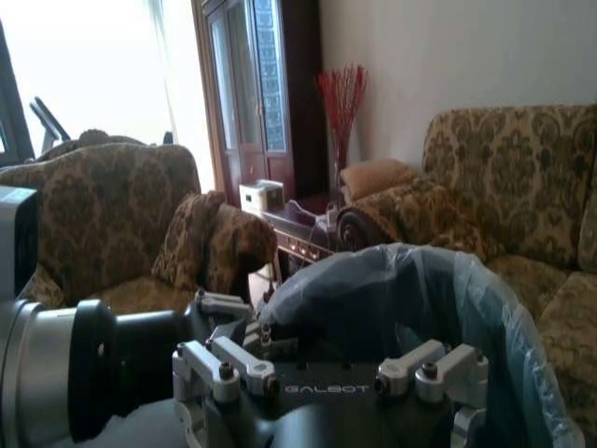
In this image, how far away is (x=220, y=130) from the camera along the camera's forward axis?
3726 millimetres

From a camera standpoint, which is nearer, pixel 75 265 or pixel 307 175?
pixel 75 265

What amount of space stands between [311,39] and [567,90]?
1818mm

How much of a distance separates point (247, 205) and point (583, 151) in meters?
2.121

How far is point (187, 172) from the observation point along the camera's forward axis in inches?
73.62

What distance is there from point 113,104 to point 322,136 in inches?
95.60

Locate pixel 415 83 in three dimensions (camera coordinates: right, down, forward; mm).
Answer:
(781, -750, 2091)

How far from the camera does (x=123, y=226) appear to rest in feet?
5.395

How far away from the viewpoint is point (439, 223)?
1.408m

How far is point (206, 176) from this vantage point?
3.917 m

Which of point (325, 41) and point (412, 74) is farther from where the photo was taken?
point (325, 41)

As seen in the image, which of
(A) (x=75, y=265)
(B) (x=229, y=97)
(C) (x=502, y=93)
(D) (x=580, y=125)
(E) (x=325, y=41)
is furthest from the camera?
(B) (x=229, y=97)

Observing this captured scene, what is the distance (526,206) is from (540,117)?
0.304 m

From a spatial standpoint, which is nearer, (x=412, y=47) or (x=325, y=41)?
(x=412, y=47)

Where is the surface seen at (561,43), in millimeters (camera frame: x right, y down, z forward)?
(1257, -673, 1473)

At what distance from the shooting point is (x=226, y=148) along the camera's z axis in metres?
3.718

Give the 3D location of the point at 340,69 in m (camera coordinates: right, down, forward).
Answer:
(0.323, -1.024, 2.607)

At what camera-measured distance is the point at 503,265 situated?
1341 millimetres

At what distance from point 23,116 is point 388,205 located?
3659 millimetres

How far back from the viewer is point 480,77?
5.800 feet

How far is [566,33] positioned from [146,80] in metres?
3.779

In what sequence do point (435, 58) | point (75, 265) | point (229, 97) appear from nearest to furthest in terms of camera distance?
point (75, 265) < point (435, 58) < point (229, 97)

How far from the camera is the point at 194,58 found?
12.160 feet
